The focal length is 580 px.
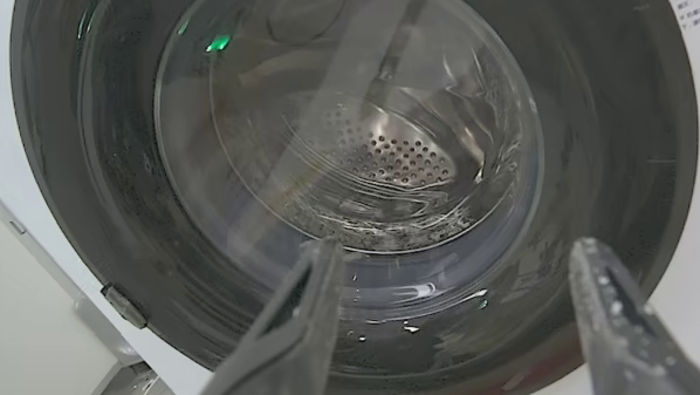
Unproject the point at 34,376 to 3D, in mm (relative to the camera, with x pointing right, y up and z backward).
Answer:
(-680, -390, -1344)

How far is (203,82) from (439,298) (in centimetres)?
26.2

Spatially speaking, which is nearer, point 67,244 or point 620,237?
point 620,237

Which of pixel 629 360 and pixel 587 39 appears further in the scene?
pixel 587 39

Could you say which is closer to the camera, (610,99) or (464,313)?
(610,99)

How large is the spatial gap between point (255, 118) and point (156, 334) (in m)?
0.222

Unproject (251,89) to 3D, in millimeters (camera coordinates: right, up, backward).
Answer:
(-78, 86, -483)

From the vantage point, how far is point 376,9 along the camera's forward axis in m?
0.420

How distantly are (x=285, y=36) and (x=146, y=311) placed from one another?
27.3 cm

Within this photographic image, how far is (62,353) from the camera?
1.413 metres

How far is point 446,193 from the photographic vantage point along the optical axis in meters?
0.493

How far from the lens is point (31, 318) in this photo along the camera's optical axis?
138.1 cm

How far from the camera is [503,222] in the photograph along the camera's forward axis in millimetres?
463

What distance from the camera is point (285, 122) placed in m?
0.495

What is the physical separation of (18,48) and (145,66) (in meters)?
0.086

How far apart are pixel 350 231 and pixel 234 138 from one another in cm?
12.7

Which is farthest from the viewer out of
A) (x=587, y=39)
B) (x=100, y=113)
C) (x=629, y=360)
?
(x=100, y=113)

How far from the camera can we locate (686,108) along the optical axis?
0.335 m

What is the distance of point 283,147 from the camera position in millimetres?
507

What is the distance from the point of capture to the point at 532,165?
1.396 ft

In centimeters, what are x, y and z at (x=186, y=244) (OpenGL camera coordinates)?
(-13.9, -4.0, -52.3)

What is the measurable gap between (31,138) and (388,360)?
336 millimetres

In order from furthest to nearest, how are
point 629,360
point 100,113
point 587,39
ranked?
point 100,113
point 587,39
point 629,360
